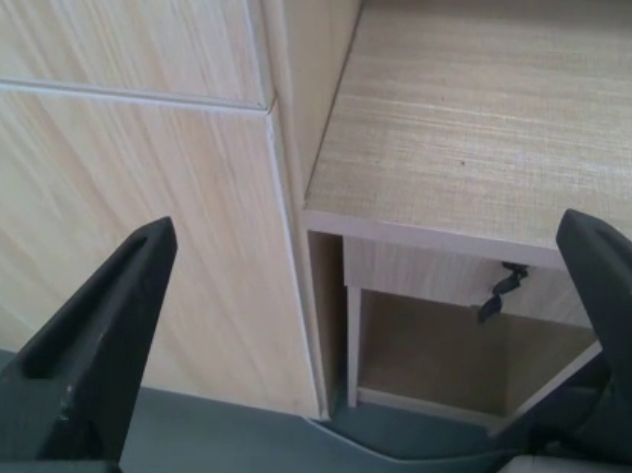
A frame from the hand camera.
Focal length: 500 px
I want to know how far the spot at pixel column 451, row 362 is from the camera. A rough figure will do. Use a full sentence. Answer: Measured from the camera, the spot at pixel column 451, row 362 is 85 cm away.
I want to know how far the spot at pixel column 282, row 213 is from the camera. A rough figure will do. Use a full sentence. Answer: Measured from the camera, the spot at pixel column 282, row 213 is 35 cm away.
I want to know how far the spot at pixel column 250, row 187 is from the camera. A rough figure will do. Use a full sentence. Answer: Measured from the camera, the spot at pixel column 250, row 187 is 33 cm away.
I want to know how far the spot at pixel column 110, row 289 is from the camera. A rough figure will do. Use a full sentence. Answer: Measured from the camera, the spot at pixel column 110, row 289 is 10 cm away.
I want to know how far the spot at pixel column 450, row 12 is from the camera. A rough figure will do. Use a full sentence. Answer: Measured from the camera, the spot at pixel column 450, row 12 is 49 cm away.
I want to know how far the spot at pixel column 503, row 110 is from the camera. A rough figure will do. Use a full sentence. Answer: Measured from the camera, the spot at pixel column 503, row 110 is 42 cm away.
